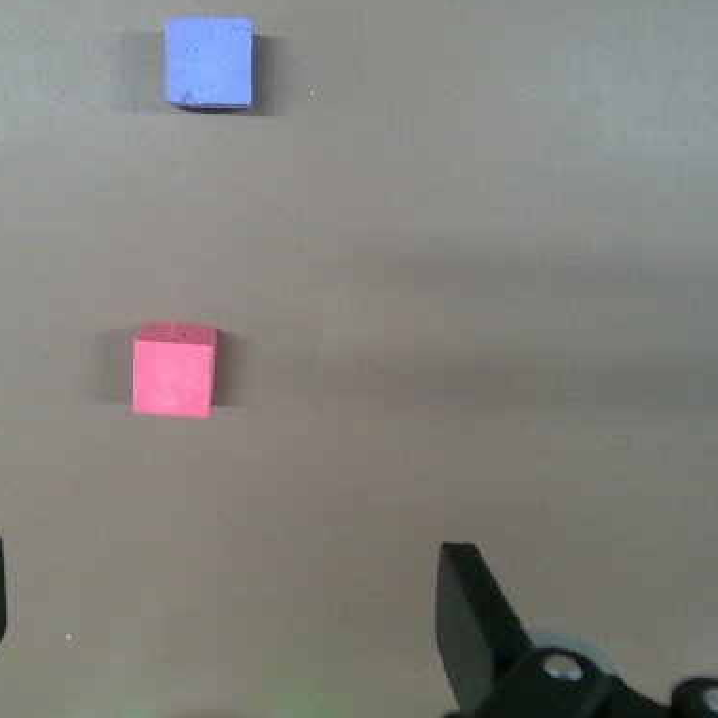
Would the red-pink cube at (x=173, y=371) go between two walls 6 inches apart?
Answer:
yes
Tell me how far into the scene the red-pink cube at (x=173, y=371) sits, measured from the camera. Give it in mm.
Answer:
571 millimetres from the camera.
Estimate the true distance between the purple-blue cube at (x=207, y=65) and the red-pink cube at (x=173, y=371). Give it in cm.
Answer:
About 22.9 centimetres, straight-line.
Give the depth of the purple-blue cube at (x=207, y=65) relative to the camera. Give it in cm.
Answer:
I'd estimate 52.5 centimetres.
